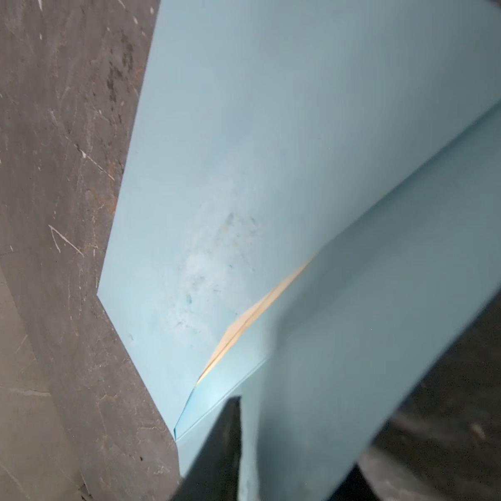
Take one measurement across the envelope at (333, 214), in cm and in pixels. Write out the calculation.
True span ≈ 13.5 cm
Edges: (148, 59), (466, 325)
Span in the image = √((466 − 148)² + (325 − 59)²) = 415 px
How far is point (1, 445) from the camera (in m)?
0.478
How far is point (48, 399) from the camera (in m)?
0.534
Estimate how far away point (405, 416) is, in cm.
8.0
